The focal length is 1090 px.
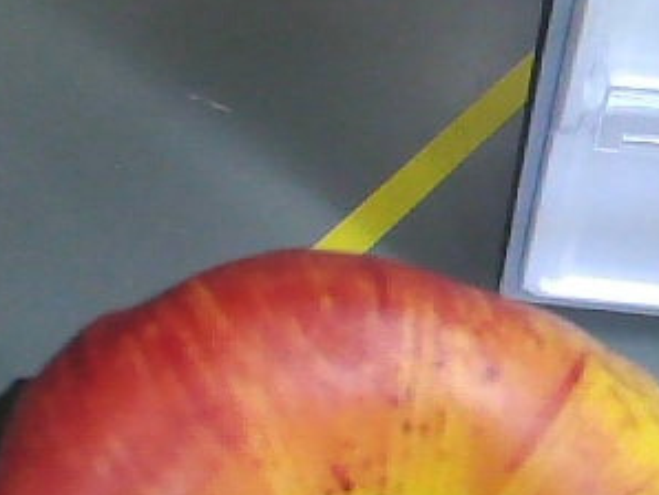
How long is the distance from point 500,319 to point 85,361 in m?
0.037

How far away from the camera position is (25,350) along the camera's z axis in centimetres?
131.7

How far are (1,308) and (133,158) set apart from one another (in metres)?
0.273

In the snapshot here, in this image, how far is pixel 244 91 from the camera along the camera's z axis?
1558 millimetres

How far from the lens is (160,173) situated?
147.0cm

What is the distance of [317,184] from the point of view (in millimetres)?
1452

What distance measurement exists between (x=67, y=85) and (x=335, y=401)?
5.095 feet

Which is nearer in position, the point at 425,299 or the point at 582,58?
the point at 425,299

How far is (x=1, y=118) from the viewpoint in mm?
1540

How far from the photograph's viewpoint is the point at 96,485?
90 millimetres

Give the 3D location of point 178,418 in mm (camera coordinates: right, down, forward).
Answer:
(-12, 14, 91)

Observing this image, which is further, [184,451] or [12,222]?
[12,222]

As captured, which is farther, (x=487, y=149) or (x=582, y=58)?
(x=487, y=149)

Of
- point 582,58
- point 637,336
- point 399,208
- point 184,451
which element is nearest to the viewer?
point 184,451

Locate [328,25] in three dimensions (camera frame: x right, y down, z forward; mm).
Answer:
(-2, -337, 1638)

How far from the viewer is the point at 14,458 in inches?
3.74

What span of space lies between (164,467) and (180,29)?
63.13 inches

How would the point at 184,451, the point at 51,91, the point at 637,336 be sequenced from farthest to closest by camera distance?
the point at 51,91
the point at 637,336
the point at 184,451

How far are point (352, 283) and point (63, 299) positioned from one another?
4.268 feet

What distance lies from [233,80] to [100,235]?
0.315 m

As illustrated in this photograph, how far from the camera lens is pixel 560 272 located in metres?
1.199

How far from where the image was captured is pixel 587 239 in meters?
1.147

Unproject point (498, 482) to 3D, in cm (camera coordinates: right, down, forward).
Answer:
(1.4, 2.0, 9.3)
